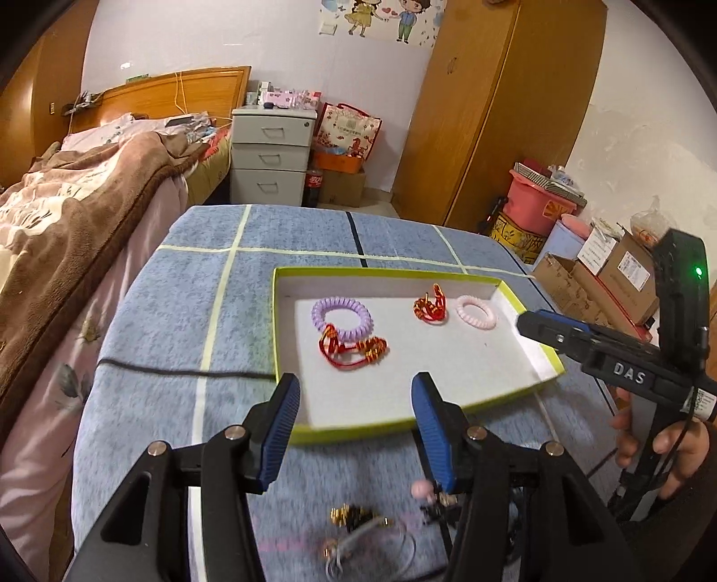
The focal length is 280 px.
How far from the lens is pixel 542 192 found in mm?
816

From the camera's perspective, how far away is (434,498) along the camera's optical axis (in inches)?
5.58

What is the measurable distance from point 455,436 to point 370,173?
1874mm

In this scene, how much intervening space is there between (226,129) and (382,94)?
37.32 inches

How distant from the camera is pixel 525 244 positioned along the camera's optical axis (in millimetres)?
992

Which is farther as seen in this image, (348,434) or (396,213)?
(396,213)

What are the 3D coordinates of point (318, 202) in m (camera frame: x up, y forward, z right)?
(0.637, 1.567, -0.213)

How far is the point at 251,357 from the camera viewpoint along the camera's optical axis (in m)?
0.201

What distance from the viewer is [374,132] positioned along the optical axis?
1363 mm

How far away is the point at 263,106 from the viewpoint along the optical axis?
3.451ft

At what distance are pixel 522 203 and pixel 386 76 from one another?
1.137 meters

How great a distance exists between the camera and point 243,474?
0.062 m

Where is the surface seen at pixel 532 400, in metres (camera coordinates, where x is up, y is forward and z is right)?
(-0.094, 0.229, 0.182)

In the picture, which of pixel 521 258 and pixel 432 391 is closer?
pixel 432 391

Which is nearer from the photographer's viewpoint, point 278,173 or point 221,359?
point 221,359

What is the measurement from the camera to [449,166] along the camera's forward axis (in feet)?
3.457

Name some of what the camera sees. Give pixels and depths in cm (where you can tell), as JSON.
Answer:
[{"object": "grey drawer cabinet", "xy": [272, 155], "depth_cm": 111.2}, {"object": "brown blanket", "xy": [67, 233]}]

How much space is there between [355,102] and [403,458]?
5.853 ft
